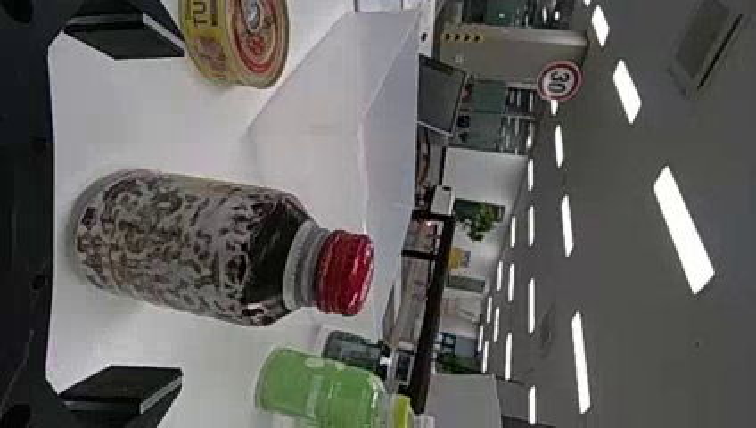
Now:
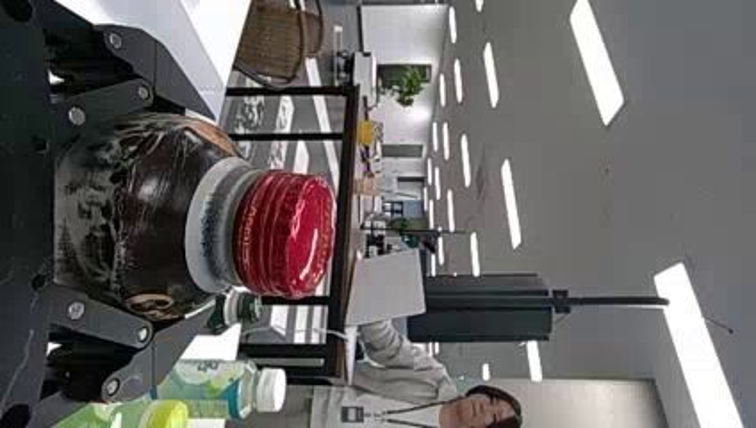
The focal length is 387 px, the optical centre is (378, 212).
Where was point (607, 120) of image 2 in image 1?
[695, 289]
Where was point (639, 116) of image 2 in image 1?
[733, 293]
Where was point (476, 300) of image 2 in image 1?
out of view
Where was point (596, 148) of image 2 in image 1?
[682, 318]
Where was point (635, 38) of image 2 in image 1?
[724, 216]
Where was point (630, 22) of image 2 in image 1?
[718, 200]
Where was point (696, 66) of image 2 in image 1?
out of view
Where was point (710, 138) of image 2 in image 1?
out of view
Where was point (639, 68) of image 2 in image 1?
[730, 245]
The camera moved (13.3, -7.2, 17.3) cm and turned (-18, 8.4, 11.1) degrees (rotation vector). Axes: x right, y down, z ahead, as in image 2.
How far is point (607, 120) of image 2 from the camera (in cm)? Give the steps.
Match in image 1: (695, 289)
Lens distortion: small
Without the rotation = (695, 289) rotated by (18, -8.4, -11.1) degrees = (609, 113)
Shift in y = 113 - 120 = -7 px, too small to triangulate
Depth ≈ 292.7 cm
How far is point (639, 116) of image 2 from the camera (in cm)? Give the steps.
Match in image 1: (733, 293)
Lens distortion: small
Without the rotation = (733, 293) rotated by (18, -8.4, -11.1) degrees = (640, 111)
Shift in y = 111 - 116 = -5 px, too small to triangulate
Depth ≈ 259.2 cm
